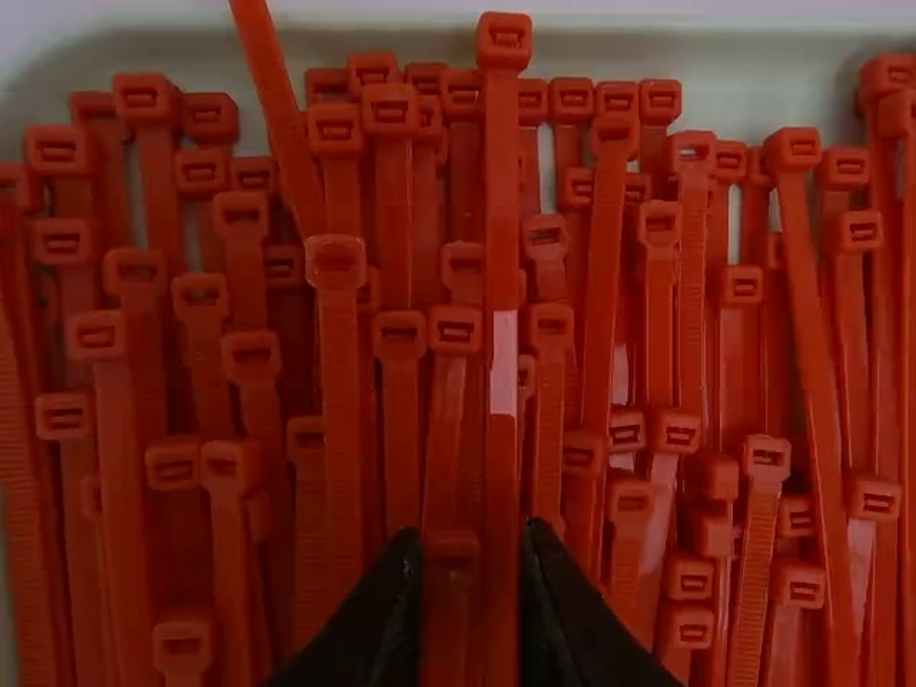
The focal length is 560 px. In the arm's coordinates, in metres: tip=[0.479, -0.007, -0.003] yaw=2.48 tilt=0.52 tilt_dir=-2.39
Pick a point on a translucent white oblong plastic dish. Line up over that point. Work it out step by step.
Translucent white oblong plastic dish: at (754, 79)
Going straight down, the gripper lands at: (471, 547)
Gap right in the picture ≈ 0.061 m
Gap up in the picture ≈ 0.093 m
Picture right, in the arm's axes = (cos(yaw), sin(yaw)) = (cos(2.48), sin(2.48)) = (-0.789, 0.614)
Picture up, in the arm's axes = (-sin(yaw), cos(yaw)) = (-0.614, -0.789)
Move = gap right · picture right + gap up · picture up = 0.061 · (-0.789, 0.614) + 0.093 · (-0.614, -0.789) = (-0.105, -0.036) m
Goal = tip + move = (0.479, -0.007) + (-0.105, -0.036) = (0.374, -0.043) m
Length of the move = √((-0.105)² + (-0.036)²) = 0.111 m
Lined up to begin with (within 0.02 m)? 0.111 ≥ 0.02, so no
